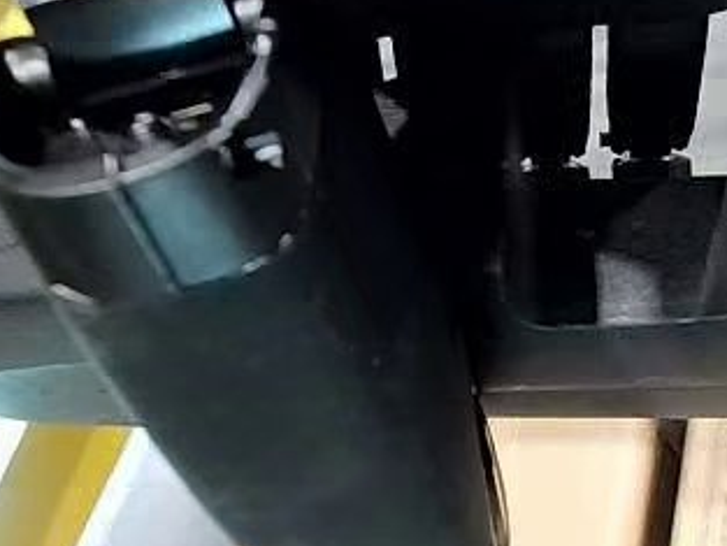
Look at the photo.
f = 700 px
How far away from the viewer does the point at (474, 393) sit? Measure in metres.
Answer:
0.091 m
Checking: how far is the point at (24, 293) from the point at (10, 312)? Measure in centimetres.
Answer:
0.6 cm
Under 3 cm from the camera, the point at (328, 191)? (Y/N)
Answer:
N
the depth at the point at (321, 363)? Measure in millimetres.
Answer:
71 mm
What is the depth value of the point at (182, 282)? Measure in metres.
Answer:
0.064 m
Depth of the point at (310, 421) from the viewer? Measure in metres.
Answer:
0.075 m
